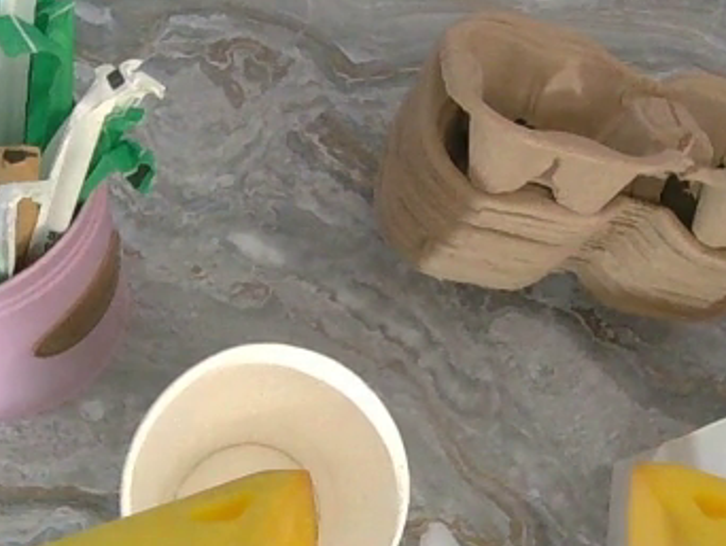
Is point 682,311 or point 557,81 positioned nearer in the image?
point 557,81

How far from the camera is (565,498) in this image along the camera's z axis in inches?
17.40

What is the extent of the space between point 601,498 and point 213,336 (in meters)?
0.22

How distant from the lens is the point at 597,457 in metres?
0.45

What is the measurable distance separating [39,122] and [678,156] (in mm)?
238

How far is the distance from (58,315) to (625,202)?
0.24 meters

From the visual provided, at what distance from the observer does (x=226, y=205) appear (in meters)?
0.47

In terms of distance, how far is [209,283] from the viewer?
1.485 feet

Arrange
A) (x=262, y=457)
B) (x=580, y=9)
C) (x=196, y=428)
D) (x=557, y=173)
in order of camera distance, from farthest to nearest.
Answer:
(x=580, y=9), (x=262, y=457), (x=557, y=173), (x=196, y=428)

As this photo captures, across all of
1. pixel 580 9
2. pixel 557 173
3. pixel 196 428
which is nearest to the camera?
pixel 196 428

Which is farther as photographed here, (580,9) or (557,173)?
(580,9)

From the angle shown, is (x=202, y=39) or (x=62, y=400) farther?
(x=202, y=39)

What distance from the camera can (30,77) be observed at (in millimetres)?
290

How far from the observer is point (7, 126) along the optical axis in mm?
304

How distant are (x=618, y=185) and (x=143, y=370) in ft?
0.81

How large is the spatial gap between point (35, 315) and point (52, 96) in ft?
0.26

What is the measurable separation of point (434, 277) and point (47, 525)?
0.23 metres

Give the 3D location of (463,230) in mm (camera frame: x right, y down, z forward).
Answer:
(46, -20, 377)

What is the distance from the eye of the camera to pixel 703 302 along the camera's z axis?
1.351 ft

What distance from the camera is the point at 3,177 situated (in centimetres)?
22.5

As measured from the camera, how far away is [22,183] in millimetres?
220

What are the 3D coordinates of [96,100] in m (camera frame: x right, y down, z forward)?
(-0.073, -0.048, 0.235)

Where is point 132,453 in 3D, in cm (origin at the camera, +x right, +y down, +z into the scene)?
(-6.8, 5.3, 26.3)
